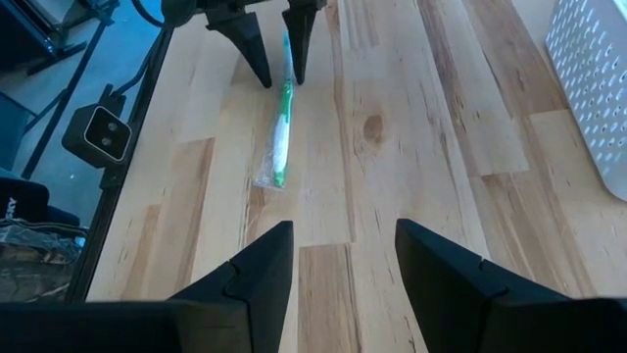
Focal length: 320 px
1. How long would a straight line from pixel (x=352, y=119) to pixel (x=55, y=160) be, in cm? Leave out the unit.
187.7
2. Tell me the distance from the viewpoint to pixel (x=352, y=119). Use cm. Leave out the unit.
28.9
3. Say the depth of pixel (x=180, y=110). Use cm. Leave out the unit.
34.4
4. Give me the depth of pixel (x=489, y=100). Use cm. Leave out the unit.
26.7
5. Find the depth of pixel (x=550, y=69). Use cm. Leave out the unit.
26.8
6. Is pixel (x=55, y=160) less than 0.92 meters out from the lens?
no
